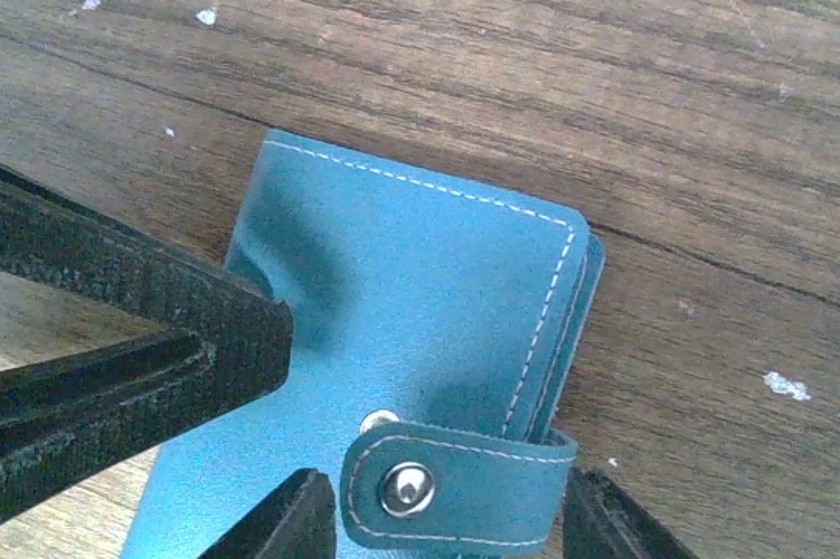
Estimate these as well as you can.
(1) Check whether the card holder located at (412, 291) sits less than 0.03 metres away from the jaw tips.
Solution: no
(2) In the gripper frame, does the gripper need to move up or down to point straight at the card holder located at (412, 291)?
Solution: up
